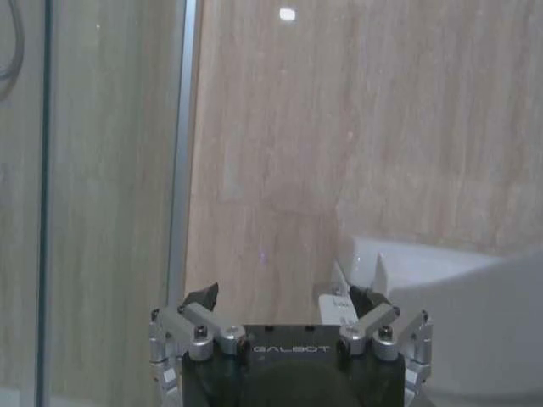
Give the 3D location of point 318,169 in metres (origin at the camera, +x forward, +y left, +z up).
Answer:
(0.641, -0.106, 0.070)

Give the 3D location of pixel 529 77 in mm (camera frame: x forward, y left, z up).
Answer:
(636, -603, 232)

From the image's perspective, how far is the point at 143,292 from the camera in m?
0.684

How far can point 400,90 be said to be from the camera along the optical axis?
2.106 feet

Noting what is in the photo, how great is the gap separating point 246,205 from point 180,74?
26.9 cm

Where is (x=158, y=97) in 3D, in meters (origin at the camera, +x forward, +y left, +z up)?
(0.668, 0.281, 0.205)

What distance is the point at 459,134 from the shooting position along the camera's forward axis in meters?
0.647

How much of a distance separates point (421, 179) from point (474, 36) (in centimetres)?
27.8

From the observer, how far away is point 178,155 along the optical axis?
0.632 m

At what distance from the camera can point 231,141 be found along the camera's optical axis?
0.639 m

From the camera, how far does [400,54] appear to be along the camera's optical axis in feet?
2.088

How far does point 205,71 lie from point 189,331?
1.965 feet

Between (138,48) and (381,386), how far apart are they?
2.422 ft

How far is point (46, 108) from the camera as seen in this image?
11.34 inches

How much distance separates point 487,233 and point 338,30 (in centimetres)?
51.5

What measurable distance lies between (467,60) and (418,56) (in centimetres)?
11.7

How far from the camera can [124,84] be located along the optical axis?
65.5 centimetres

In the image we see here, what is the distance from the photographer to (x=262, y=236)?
2.102 ft
